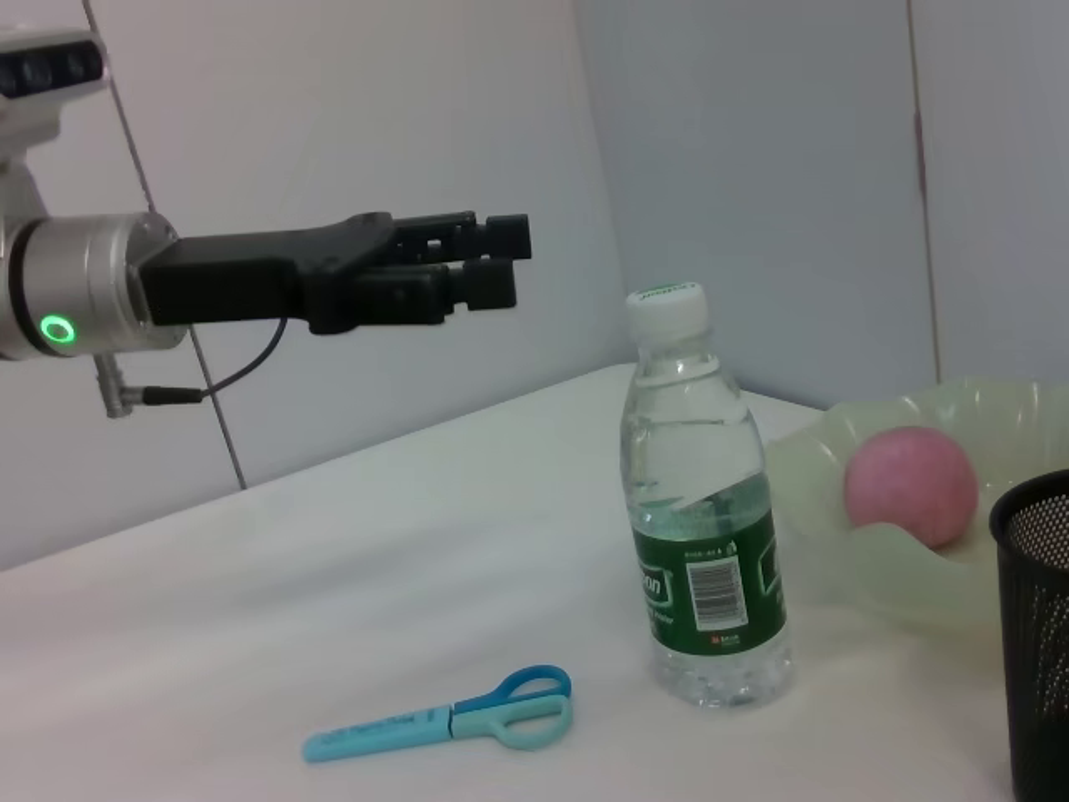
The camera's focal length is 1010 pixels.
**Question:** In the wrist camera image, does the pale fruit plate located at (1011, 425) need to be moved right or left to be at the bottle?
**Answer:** Left.

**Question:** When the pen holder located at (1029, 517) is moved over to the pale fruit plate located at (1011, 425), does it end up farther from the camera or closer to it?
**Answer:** Farther.

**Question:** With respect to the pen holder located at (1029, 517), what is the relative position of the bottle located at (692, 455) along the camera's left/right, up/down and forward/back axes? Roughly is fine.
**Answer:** Left by 11 centimetres, up by 2 centimetres, forward by 5 centimetres.

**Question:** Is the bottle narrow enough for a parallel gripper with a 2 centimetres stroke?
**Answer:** No.

